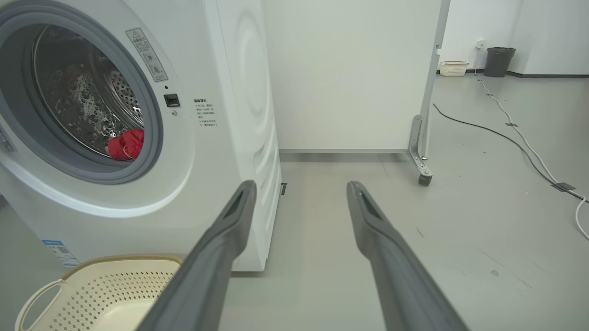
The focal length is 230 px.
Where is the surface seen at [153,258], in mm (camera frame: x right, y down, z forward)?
(-303, 201, 488)

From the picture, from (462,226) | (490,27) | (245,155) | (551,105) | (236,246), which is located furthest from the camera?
(490,27)

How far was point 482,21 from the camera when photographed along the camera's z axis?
2.35 m

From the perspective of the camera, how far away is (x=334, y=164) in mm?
1053

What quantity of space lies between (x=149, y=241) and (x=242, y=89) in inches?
15.93

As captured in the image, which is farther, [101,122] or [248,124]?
[101,122]

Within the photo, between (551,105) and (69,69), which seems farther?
(551,105)

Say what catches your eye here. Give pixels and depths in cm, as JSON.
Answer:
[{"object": "steel drum", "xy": [123, 96], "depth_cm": 67.1}, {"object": "dark bin", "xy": [499, 61], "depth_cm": 230.8}, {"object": "empty cream basket", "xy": [98, 298], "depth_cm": 50.0}, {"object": "small basket", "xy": [453, 68], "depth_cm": 251.4}, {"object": "wheeled white partition", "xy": [424, 153], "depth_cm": 101.2}]

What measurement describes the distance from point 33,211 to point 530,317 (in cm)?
111.8

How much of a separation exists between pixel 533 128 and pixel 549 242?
98.0 cm

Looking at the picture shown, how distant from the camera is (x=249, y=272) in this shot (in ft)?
1.96

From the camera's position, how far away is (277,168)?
0.80m

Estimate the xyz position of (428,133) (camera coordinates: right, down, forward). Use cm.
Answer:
(55.5, -13.3, 95.9)

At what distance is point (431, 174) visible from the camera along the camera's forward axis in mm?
842

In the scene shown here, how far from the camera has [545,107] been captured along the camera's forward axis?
1492 mm

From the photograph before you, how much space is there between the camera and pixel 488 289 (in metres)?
0.52

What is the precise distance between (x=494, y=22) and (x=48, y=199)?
11.831 feet

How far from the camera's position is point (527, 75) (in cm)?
222.0
